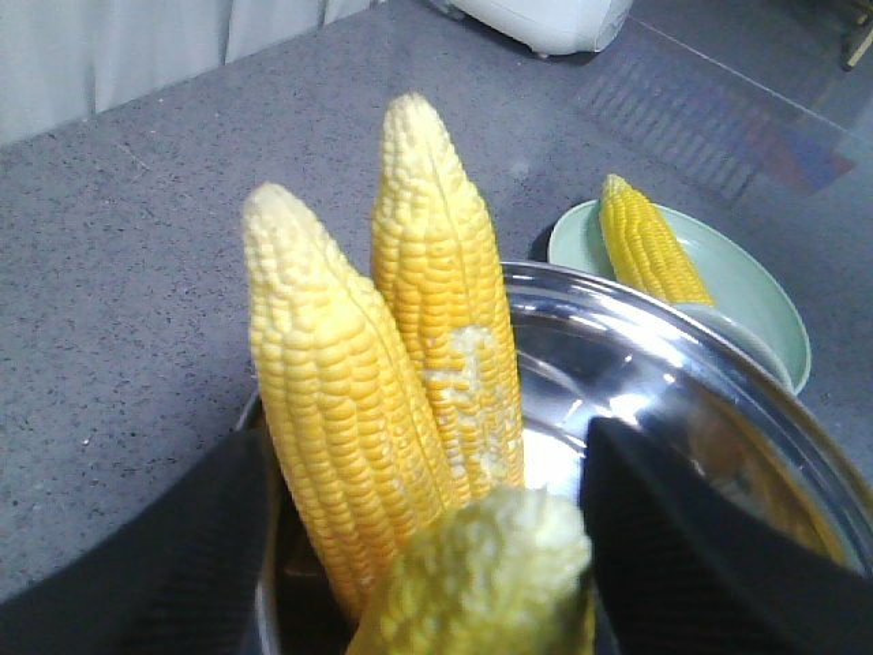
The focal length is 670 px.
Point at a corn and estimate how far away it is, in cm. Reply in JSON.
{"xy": [649, 259], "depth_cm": 47.0}
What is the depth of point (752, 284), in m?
0.53
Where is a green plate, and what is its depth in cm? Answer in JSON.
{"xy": [744, 289], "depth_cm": 53.4}
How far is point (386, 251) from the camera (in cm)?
20.8
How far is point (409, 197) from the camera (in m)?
0.20
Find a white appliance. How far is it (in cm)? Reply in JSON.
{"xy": [550, 26], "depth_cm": 69.9}
